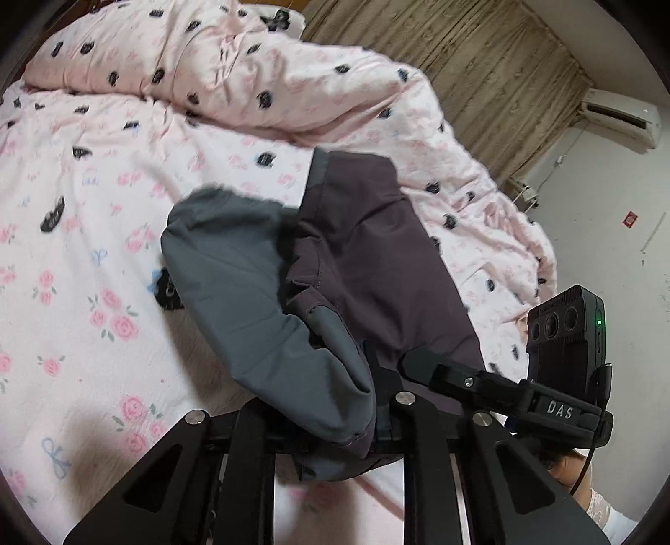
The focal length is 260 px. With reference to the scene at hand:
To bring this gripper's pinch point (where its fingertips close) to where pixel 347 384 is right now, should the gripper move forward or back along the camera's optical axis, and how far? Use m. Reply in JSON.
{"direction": "back", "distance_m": 0.054}

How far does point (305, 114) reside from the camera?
360 millimetres

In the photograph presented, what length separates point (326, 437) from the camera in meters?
0.067

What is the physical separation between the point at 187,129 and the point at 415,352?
37.4 cm

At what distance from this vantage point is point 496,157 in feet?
5.347

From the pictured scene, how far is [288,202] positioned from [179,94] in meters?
0.302

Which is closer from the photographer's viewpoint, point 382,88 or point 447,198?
point 382,88

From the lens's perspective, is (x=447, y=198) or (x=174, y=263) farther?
(x=447, y=198)

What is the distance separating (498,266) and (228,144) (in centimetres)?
53.6

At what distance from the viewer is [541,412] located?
8.4cm

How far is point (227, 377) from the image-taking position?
11.4 cm

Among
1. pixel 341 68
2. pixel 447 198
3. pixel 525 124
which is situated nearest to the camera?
pixel 341 68

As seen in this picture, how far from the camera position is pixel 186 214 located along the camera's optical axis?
11.3 centimetres

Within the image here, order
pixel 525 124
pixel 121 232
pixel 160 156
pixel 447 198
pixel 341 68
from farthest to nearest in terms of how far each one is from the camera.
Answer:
pixel 525 124 > pixel 447 198 > pixel 341 68 > pixel 160 156 > pixel 121 232

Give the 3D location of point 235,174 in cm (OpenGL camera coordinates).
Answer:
(-11.8, 12.9, -26.7)

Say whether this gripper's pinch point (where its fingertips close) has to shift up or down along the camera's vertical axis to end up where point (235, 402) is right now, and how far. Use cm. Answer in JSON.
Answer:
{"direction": "down", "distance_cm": 2.1}

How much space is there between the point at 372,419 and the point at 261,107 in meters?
0.439

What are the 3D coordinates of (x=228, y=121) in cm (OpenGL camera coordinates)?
(-17.8, 27.1, -33.9)

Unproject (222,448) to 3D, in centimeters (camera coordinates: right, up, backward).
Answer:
(-3.6, -5.2, -6.4)

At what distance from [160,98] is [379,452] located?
21.17 inches

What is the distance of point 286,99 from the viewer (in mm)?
329

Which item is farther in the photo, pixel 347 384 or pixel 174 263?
pixel 174 263

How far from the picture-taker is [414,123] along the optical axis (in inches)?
15.38

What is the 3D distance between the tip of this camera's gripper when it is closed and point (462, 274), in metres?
0.326

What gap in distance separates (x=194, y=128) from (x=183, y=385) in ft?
1.137

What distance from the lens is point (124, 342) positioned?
0.300ft

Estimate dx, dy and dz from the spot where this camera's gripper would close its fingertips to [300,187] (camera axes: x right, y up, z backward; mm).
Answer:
(-47, 162, -190)
